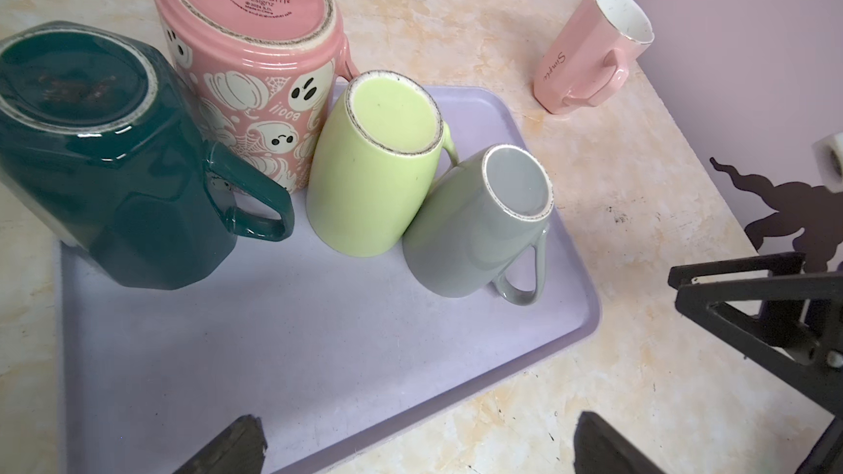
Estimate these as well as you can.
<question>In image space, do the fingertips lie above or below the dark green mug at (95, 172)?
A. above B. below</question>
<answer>B.</answer>
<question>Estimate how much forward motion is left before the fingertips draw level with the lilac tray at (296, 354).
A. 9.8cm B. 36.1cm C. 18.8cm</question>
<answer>A.</answer>
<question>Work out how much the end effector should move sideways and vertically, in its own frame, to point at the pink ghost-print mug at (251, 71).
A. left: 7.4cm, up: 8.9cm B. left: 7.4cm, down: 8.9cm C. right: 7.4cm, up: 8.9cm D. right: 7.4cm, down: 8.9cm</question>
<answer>A.</answer>
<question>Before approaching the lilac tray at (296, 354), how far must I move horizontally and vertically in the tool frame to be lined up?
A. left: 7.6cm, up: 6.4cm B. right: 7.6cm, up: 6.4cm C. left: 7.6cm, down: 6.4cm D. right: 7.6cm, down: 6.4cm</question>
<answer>C.</answer>
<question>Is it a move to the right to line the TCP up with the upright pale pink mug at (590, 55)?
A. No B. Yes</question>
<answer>B.</answer>
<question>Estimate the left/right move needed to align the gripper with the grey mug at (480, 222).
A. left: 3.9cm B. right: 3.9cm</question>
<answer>B.</answer>
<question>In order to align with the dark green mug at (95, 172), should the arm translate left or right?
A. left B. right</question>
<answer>A.</answer>
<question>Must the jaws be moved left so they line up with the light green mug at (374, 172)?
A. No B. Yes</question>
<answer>B.</answer>
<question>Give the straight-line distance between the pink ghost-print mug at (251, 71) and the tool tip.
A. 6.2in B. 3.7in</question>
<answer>A.</answer>
